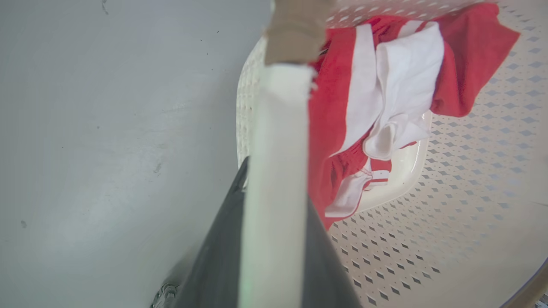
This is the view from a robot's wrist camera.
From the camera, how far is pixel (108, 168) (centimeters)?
about 35.8 centimeters
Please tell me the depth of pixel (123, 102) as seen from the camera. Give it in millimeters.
about 355 millimeters
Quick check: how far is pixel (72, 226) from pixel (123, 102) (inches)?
about 9.6 inches
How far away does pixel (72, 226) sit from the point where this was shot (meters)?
about 0.359 meters
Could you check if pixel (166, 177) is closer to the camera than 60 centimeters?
yes
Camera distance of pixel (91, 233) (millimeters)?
about 365 millimeters
